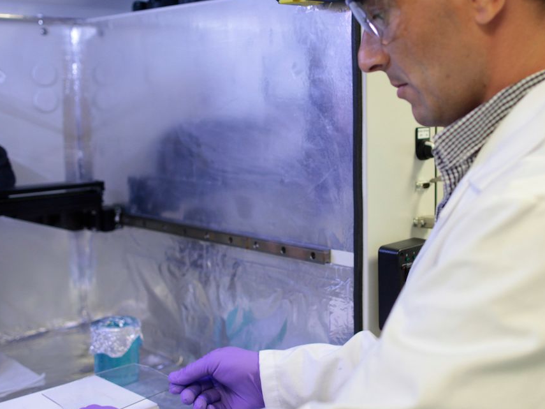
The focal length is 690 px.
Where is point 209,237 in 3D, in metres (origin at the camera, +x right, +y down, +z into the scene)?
(-0.14, 0.07, 1.54)

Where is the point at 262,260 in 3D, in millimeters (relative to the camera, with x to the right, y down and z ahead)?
(-19, 116, 1444)

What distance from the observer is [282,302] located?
1.42 m

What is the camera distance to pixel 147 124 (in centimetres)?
167

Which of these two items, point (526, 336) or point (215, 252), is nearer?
point (526, 336)

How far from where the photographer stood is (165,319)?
1.70 m

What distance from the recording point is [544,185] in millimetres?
609

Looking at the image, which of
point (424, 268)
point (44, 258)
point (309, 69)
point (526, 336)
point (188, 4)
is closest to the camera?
point (526, 336)

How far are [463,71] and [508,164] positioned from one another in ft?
0.47

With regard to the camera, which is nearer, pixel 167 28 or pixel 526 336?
pixel 526 336

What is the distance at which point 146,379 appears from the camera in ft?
4.94

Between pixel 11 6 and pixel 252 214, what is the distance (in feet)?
2.54

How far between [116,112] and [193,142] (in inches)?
11.5

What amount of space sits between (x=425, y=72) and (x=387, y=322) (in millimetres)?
318

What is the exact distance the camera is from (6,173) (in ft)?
5.18

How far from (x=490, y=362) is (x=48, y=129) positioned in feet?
4.78

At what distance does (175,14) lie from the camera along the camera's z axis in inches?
61.1

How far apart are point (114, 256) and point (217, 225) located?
410mm

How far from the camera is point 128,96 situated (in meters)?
1.71

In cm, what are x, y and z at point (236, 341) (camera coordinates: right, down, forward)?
(-8, 30, 153)

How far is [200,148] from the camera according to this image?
1.56 metres

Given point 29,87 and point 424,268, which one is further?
point 29,87

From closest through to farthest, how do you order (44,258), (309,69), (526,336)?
(526,336) → (309,69) → (44,258)
